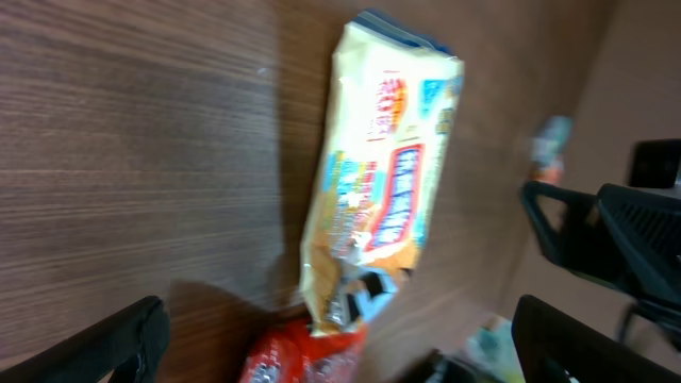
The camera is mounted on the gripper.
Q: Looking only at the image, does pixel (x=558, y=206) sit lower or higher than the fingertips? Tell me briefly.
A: Pixel (x=558, y=206) is higher in the image.
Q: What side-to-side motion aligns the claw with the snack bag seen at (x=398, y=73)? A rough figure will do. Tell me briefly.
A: 3cm to the right, roughly.
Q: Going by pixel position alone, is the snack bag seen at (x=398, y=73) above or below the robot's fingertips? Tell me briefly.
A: In the image, the snack bag seen at (x=398, y=73) is above the robot's fingertips.
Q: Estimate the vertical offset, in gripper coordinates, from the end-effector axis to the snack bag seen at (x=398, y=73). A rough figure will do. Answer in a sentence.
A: It's 5cm up in the gripper's frame.
